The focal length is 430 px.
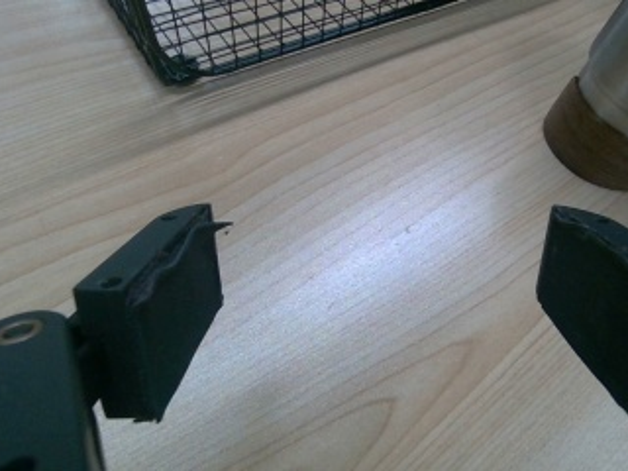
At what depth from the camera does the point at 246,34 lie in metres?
0.25

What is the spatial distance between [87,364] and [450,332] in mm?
131

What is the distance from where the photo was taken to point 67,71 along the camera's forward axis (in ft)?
0.74

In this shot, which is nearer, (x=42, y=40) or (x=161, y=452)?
(x=161, y=452)

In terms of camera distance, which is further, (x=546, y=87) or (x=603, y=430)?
(x=546, y=87)

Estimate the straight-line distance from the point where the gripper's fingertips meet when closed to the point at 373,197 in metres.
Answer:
0.09

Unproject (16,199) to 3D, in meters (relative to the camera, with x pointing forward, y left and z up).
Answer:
(0.188, 0.123, 0.015)

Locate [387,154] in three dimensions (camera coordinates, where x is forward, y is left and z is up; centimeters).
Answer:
(21.0, -3.7, 4.1)

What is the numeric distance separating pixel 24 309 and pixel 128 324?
0.12 m

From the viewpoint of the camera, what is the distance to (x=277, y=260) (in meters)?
0.18

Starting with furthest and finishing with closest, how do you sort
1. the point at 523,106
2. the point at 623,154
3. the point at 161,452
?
the point at 523,106 > the point at 623,154 > the point at 161,452

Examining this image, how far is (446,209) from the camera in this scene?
19.6 cm

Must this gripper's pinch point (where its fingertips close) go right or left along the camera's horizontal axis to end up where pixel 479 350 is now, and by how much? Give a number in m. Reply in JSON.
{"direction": "right", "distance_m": 0.051}

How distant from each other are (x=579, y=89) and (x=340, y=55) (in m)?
0.13

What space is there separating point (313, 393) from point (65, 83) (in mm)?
192

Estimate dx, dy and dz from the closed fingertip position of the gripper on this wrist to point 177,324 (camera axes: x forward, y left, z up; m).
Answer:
(-0.018, 0.042, -0.023)

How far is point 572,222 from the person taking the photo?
85 mm

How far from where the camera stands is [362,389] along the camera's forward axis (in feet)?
0.51

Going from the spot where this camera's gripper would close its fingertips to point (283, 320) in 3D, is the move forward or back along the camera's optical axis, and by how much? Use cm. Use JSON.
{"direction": "forward", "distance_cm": 6.0}

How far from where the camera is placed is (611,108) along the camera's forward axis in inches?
7.12

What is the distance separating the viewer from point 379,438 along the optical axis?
0.15 m

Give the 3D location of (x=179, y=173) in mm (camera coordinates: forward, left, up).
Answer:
(198, 60, 28)

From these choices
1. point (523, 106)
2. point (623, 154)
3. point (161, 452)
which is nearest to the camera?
point (161, 452)

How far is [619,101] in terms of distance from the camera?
17.6 centimetres

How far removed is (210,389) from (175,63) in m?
0.15

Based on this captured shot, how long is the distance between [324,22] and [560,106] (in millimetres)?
144

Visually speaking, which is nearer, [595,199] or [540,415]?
[540,415]
